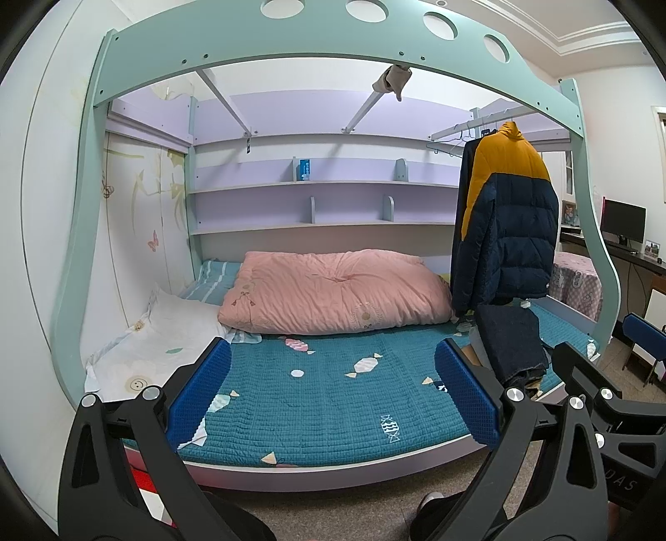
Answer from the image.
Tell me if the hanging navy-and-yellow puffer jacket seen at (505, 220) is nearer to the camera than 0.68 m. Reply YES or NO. NO
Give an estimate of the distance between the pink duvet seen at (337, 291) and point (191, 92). about 1507 mm
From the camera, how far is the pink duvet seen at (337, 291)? about 1041 mm
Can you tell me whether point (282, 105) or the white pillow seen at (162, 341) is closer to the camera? the white pillow seen at (162, 341)
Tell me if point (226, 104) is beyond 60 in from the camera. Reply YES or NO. NO
